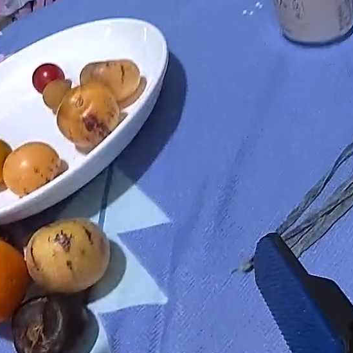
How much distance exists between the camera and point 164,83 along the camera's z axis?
1.039 ft

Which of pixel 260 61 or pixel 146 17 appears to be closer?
pixel 260 61

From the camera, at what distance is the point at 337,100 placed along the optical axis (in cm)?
23.5

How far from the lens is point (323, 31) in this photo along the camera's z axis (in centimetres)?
26.8

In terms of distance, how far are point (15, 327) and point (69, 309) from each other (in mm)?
32

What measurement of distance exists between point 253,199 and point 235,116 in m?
0.073

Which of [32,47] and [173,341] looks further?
[32,47]

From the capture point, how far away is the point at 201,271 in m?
0.191

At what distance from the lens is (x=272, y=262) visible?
111 mm

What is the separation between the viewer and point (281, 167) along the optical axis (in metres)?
0.218

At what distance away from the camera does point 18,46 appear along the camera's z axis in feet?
1.624

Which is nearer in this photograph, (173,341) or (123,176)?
(173,341)

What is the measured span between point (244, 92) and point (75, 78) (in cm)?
17.5

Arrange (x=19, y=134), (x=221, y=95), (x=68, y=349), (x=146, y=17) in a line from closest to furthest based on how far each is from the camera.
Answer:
(x=68, y=349) → (x=221, y=95) → (x=19, y=134) → (x=146, y=17)

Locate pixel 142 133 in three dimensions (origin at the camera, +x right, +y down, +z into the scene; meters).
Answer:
(-0.024, -0.031, 0.283)

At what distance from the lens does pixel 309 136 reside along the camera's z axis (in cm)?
22.5

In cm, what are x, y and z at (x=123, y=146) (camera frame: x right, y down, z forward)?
(-3.2, -1.9, 24.3)

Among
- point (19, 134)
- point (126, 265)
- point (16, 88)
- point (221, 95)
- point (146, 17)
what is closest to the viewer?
point (126, 265)

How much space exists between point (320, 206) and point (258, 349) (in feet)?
0.252

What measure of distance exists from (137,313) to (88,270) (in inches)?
1.26

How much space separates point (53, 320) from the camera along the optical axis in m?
0.172

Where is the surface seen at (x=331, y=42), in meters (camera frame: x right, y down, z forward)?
(0.123, -0.097, 0.276)

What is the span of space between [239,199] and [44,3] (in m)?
1.007
